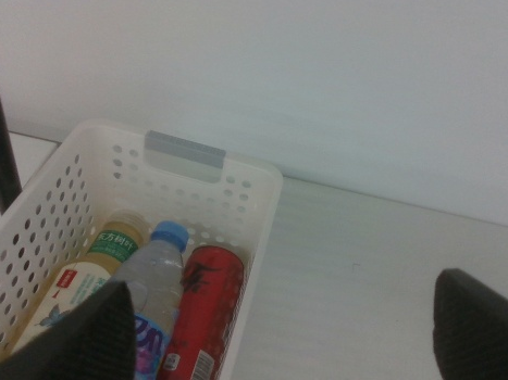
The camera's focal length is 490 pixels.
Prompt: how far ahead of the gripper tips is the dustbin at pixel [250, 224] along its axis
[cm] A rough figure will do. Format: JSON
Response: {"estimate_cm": 33}

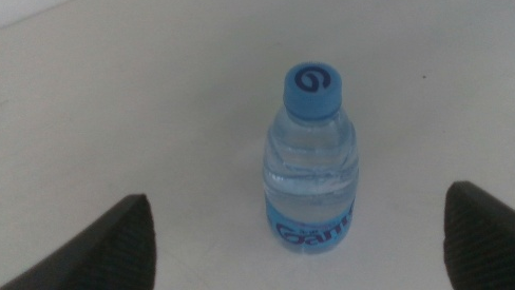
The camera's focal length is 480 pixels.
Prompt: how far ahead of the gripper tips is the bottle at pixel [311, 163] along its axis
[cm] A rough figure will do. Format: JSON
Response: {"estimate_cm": 16}

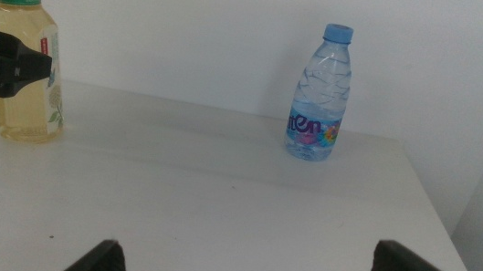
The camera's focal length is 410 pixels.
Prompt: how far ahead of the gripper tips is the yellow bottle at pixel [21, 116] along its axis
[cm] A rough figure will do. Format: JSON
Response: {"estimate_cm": 35}

